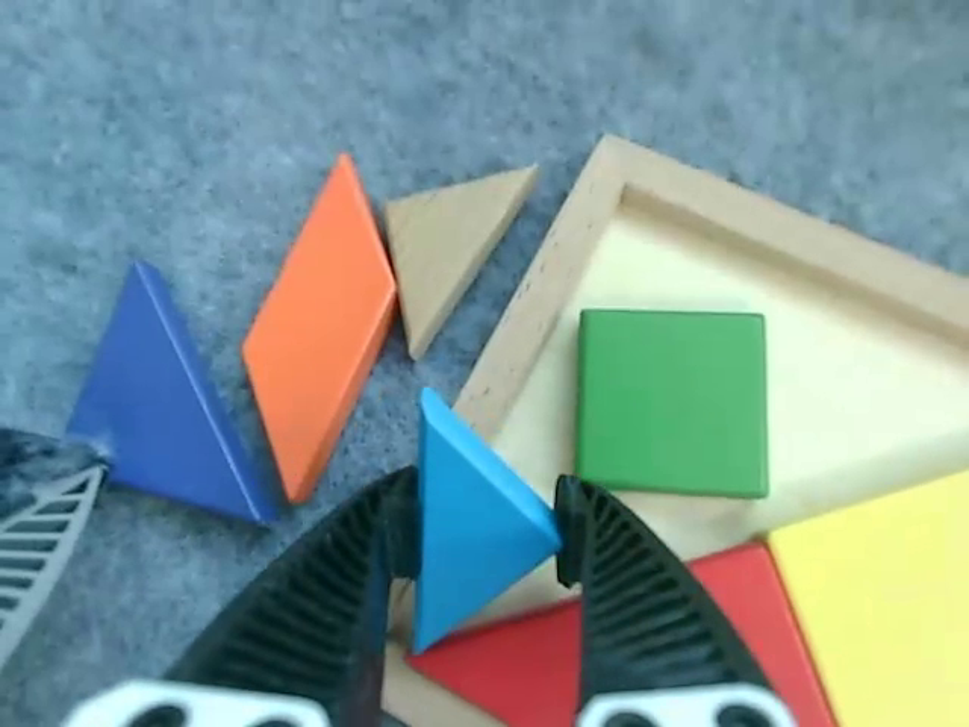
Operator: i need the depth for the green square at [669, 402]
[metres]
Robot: 0.13
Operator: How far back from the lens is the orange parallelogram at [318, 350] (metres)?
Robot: 0.14
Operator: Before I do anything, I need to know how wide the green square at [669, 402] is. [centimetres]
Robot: 3
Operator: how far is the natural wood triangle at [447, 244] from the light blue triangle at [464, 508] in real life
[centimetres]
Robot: 6
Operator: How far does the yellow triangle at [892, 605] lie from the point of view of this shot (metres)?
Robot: 0.12
